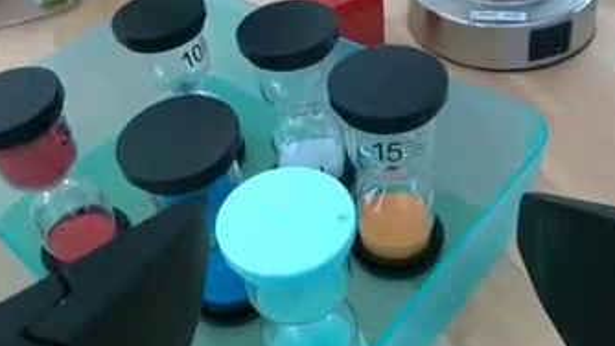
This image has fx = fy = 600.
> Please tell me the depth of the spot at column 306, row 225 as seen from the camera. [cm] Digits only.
18.6
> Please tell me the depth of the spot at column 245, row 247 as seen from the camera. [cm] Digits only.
18.3
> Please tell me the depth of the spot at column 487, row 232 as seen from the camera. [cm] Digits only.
23.7
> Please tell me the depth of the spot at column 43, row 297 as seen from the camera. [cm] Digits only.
7.0
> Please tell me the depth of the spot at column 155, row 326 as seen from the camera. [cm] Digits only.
8.3
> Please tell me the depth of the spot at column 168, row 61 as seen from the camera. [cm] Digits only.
28.4
